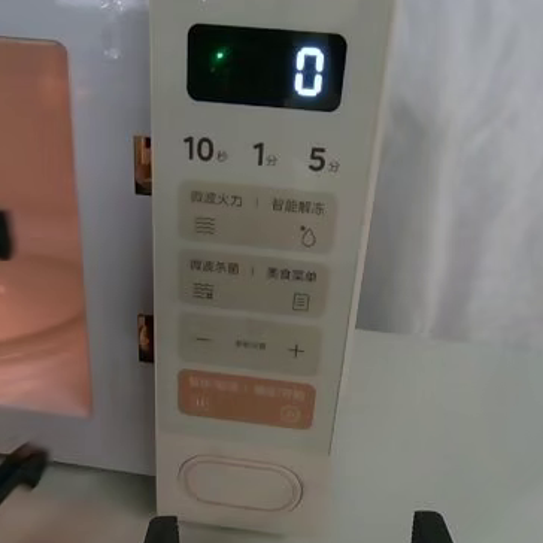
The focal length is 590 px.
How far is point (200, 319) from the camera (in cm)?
23.7
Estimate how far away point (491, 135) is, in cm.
52.1
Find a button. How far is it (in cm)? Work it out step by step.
Location: (214, 481)
Endpoints: (179, 475), (301, 492)
Span in the image = √((301 - 179)² + (492 - 475)²) = 123 px
Real span ≈ 5.7 cm
Depth = focal length · real span / span in the image = 590 · 5.7 / 123 = 27.3 cm
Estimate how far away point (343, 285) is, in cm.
22.3
